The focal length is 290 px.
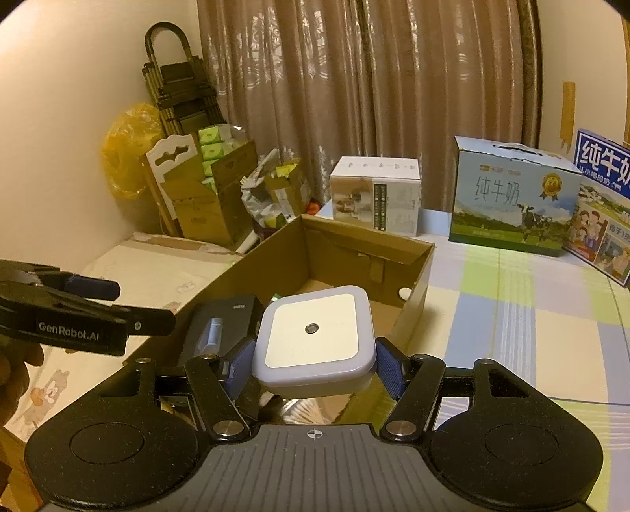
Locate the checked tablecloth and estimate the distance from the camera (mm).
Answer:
(511,314), 400 mm

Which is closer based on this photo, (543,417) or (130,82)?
(543,417)

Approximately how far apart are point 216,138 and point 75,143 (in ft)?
2.490

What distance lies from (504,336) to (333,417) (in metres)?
0.282

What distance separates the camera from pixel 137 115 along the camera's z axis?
3.716 feet

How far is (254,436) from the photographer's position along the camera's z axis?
55 millimetres

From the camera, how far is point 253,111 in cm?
157.3

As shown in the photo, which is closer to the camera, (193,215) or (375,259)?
(375,259)

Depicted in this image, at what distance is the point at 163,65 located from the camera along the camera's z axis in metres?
1.285

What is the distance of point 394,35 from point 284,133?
0.849 metres

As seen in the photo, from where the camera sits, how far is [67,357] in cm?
76.3

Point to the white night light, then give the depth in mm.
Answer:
(315,338), 130 mm

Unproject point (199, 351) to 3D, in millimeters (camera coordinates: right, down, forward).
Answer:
(-114, 79, 273)

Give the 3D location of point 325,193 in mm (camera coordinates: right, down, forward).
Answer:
(72, -475, 1741)

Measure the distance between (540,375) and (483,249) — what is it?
12.02 inches

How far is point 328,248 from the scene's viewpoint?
457 millimetres

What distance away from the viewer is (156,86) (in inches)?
49.34

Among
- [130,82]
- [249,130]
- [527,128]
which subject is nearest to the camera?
[527,128]

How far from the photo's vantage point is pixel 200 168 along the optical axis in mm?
1328
